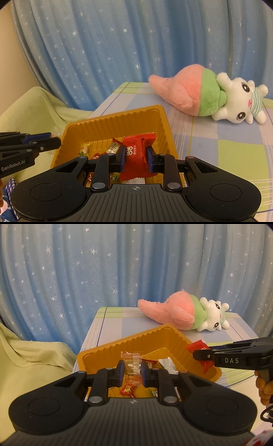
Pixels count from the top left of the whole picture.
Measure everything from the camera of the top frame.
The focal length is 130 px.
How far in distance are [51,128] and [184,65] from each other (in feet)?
3.87

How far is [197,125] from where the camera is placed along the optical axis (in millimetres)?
315

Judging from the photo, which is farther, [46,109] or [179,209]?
[46,109]

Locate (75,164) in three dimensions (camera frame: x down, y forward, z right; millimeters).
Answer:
(33, 80, -43)

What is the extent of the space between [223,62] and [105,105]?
477 mm

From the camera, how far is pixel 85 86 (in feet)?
3.00

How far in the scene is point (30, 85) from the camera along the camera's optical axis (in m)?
0.95

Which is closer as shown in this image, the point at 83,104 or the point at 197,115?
the point at 197,115

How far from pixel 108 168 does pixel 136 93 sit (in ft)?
1.47

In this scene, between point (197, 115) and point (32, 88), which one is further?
point (32, 88)

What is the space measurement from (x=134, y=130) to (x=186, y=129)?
0.444 feet

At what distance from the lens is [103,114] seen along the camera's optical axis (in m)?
0.44

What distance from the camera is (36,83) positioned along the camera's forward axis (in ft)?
3.29

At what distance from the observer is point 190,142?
28.4 cm

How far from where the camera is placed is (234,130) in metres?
0.27

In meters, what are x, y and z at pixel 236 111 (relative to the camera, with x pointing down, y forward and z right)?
(-0.017, 0.246, 0.251)

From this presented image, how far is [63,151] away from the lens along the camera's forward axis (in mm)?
279
